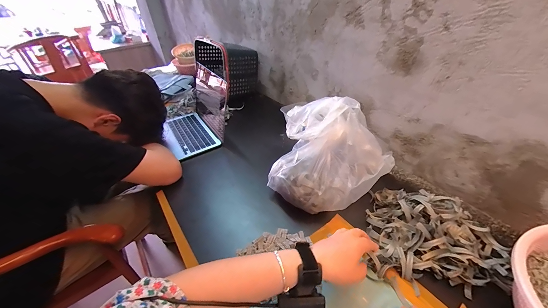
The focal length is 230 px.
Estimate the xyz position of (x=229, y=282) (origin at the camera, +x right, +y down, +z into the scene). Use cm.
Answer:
(-6.1, 17.6, 31.9)

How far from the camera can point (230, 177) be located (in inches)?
26.55

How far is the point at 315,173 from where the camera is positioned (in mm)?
517

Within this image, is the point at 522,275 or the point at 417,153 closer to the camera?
the point at 522,275

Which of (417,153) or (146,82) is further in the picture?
(146,82)

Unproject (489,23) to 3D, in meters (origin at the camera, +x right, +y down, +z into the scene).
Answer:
(0.375, -0.228, 0.405)

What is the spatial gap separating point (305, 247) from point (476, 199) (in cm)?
44.2

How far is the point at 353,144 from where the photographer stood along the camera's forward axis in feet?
1.76

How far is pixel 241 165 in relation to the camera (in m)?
0.74

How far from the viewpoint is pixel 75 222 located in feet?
2.39

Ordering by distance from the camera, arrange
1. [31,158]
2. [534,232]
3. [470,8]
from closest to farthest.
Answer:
[534,232] < [470,8] < [31,158]

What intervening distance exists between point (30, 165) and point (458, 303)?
2.853 feet

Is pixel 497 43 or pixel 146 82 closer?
pixel 497 43

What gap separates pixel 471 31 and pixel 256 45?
858mm

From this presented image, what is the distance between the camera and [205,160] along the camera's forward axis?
750 millimetres

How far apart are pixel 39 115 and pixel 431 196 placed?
2.658ft

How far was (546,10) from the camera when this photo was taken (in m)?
0.35

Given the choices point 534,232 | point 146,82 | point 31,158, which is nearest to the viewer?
point 534,232

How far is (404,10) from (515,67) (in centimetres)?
23.6

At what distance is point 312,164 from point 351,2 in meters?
0.43

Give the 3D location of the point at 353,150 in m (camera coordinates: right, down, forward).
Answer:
(0.185, -0.009, 0.542)

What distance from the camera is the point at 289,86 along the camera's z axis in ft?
3.10

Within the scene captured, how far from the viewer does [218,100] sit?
1.33m
